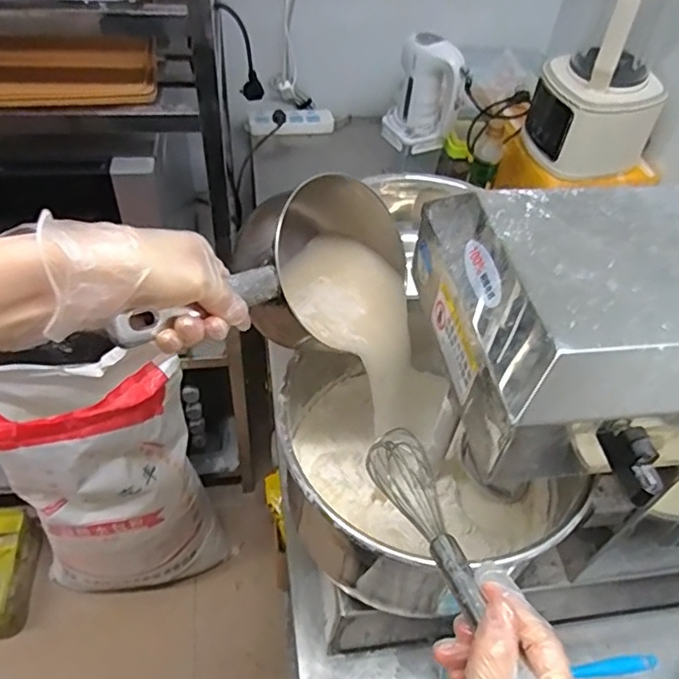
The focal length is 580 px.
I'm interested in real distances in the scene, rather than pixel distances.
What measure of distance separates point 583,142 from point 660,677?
806mm

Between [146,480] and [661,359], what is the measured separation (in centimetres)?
98.1

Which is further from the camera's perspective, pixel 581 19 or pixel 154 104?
pixel 581 19

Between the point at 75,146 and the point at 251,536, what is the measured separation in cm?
107.2

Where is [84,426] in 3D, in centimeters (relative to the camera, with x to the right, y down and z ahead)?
(-42.0, 14.3, 95.7)

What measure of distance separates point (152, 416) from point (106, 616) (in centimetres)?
65.9

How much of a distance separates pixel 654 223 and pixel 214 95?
602 mm

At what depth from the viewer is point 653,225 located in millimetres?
445

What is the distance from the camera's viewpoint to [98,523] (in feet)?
3.72

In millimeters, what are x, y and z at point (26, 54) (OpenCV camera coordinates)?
(-455, -416, 847)

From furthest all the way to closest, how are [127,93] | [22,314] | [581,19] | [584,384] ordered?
[581,19]
[127,93]
[584,384]
[22,314]

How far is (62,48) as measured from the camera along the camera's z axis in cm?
85.6

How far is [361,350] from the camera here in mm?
519

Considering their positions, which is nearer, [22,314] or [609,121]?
[22,314]

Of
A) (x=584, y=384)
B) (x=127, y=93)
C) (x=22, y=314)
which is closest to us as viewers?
(x=22, y=314)

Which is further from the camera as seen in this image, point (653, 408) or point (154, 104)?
point (154, 104)

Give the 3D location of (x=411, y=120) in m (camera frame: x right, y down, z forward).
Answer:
(0.149, -0.451, 1.197)

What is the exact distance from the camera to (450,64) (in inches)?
43.85

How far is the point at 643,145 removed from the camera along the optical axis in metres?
1.04

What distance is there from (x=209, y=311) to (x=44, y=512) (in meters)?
0.95

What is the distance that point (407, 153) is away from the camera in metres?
1.22

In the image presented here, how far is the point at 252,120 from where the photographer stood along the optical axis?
1.39 metres

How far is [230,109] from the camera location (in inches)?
54.22
